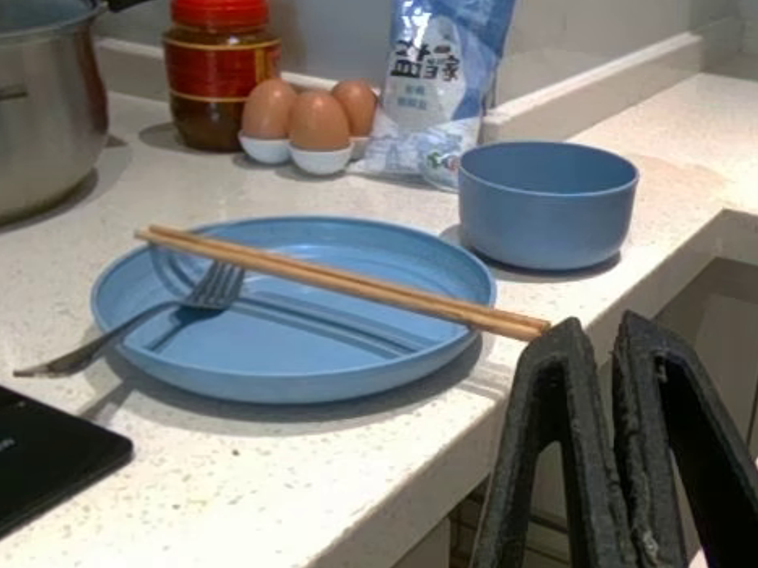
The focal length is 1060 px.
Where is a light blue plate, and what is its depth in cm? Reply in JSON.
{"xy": [289, 326], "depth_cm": 55.3}
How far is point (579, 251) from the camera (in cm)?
64.1
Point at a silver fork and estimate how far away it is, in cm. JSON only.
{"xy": [135, 326], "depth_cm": 49.9}
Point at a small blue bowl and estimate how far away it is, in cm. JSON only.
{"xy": [549, 203], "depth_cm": 61.5}
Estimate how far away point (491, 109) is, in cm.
80.7
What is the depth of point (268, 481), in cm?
43.8
